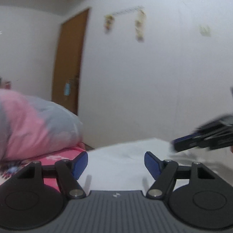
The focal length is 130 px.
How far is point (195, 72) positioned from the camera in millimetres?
887

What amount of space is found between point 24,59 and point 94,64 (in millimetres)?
1138

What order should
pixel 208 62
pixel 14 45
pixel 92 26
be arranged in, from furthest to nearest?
pixel 92 26 > pixel 14 45 > pixel 208 62

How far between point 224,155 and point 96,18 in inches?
98.14

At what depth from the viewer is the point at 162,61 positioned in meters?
1.111

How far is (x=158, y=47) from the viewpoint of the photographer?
1133 millimetres

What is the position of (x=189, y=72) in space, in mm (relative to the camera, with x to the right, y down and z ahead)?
(594, -366, 929)

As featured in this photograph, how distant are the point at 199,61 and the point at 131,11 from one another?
1155 millimetres

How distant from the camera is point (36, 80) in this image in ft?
5.944

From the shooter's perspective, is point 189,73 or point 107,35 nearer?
point 189,73

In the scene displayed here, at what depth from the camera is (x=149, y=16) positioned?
3.868 ft

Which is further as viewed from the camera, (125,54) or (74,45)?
(74,45)

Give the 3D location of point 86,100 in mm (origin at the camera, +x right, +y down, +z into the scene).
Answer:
(-469, -246, 2026)

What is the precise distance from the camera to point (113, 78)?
1.602 meters

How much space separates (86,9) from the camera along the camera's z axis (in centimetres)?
166.4

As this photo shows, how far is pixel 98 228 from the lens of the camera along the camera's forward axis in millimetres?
36

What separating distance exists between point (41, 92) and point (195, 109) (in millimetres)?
2154

